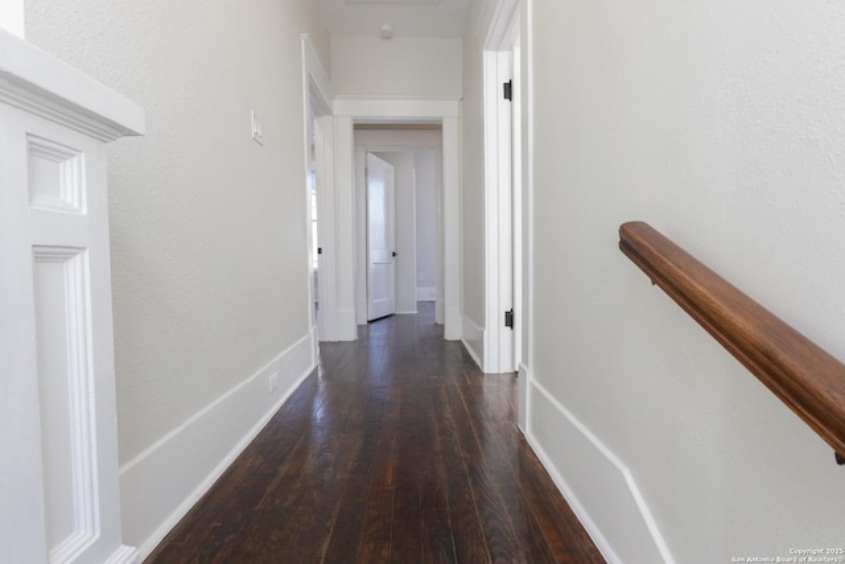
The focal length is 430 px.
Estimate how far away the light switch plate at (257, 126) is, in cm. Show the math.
Opposite edges: (255, 111), (258, 144)
True size ≈ 14.9 cm
Size in pixels = √((258 - 255)² + (144 - 111)²) = 33 px
Depth = focal length × true size / size in pixels = 430 × 14.9 / 33 = 194.2 cm
